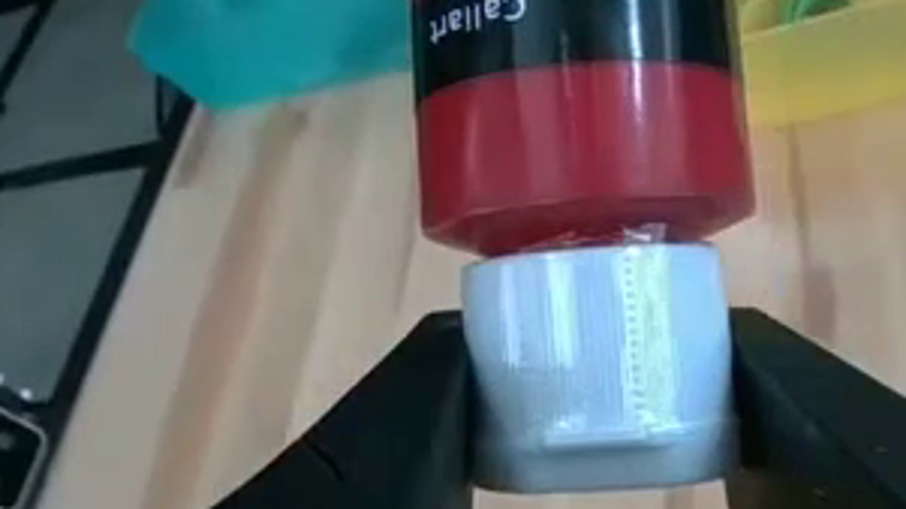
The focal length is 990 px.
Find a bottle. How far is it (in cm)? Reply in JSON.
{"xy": [576, 52], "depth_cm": 8.7}
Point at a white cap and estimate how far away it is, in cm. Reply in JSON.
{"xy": [597, 323], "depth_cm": 8.5}
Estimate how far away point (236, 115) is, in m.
0.62
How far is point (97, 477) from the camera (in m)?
0.48
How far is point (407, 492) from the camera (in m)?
0.07
